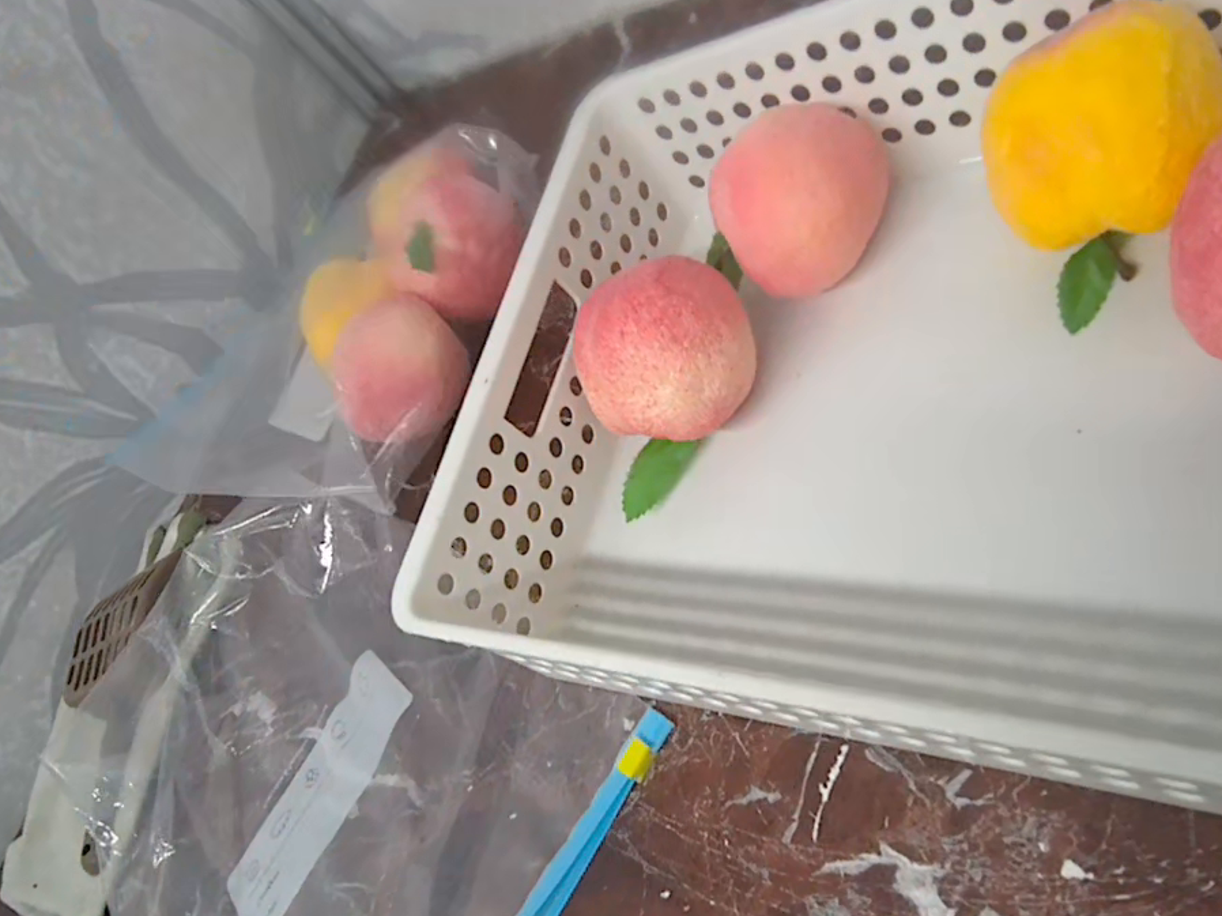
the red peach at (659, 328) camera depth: 35.8 cm
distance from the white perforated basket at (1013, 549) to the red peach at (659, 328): 15.1 cm
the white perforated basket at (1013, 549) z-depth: 31.1 cm
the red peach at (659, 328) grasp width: 7.2 cm
